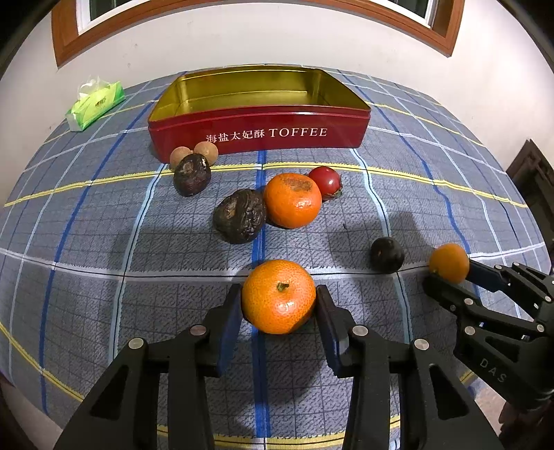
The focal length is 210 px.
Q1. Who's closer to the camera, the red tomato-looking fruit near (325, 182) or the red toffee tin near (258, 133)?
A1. the red tomato-looking fruit

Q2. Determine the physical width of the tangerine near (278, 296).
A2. 39 mm

